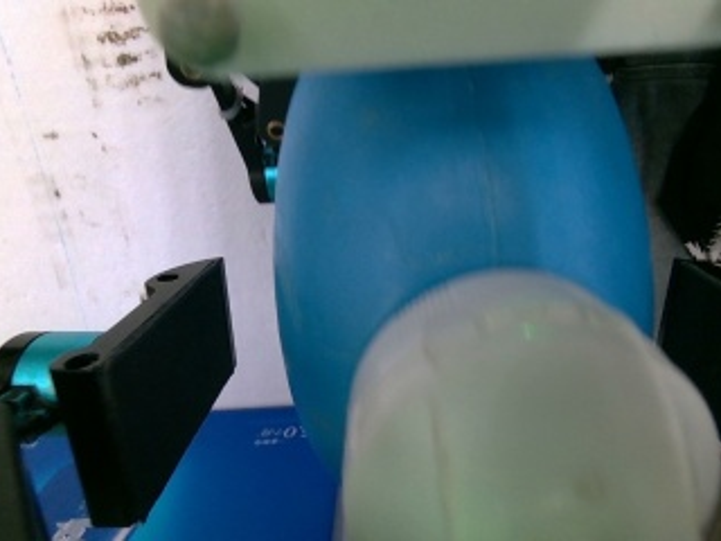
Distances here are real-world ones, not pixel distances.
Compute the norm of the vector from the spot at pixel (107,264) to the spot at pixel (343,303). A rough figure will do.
27 centimetres
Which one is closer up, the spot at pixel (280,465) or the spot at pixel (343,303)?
the spot at pixel (343,303)
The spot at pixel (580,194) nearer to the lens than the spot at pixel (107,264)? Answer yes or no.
yes
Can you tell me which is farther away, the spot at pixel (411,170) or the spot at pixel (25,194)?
the spot at pixel (25,194)
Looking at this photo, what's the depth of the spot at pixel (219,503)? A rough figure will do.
26 centimetres
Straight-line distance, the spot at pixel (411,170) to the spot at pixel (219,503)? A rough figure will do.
24 centimetres
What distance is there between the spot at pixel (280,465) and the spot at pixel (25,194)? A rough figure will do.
21 centimetres
